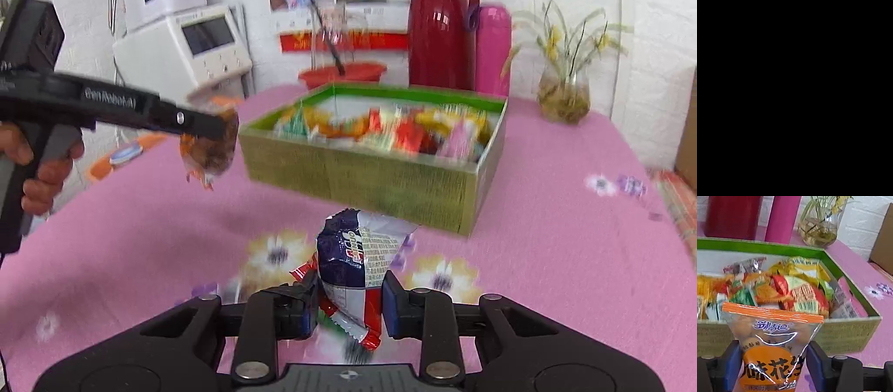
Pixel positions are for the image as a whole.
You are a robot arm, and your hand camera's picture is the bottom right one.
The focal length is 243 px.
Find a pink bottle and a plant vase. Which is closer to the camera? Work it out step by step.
Pink bottle: pixel (785, 207), depth ≈ 53.2 cm
Plant vase: pixel (820, 226), depth ≈ 64.9 cm
Comparison: 53.2 < 64.9
Answer: pink bottle
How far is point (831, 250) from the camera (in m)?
0.673
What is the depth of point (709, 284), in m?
0.290
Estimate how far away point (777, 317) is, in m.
0.125
